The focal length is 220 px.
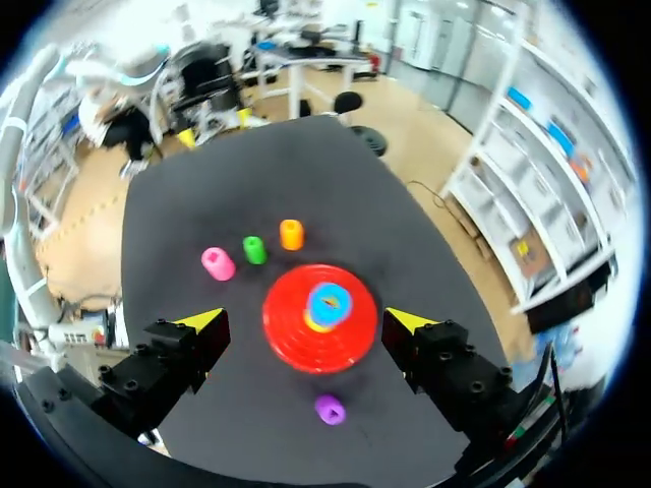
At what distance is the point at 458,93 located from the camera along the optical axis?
208.7 cm

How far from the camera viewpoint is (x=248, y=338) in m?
0.29

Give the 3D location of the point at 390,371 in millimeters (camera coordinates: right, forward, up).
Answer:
(119, 273, -209)

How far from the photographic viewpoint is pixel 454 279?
354 mm

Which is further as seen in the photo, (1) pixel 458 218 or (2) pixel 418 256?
(1) pixel 458 218

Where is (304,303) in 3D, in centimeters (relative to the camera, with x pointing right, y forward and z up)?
(-1.3, 30.5, -9.6)

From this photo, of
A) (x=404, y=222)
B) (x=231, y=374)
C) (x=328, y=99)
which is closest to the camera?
(x=231, y=374)

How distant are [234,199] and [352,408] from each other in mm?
442

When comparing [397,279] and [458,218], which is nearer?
[397,279]

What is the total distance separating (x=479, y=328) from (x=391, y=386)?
0.21 metres

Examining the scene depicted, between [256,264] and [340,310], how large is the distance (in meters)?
0.19

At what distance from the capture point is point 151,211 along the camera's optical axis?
15.83 inches

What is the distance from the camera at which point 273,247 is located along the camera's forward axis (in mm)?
375

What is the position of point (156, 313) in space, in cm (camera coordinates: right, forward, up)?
(-28.2, 29.2, -13.6)

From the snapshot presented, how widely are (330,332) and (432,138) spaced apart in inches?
92.03

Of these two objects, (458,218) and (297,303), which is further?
(458,218)

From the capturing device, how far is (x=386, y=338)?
0.10 meters

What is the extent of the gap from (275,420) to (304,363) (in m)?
0.11

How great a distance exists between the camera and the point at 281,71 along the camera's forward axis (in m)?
2.75

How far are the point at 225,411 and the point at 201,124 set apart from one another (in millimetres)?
2420

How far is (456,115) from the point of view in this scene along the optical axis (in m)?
2.27

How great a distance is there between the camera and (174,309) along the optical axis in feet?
0.99

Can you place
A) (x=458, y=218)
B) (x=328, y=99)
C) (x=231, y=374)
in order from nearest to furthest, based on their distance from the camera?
(x=231, y=374) → (x=458, y=218) → (x=328, y=99)
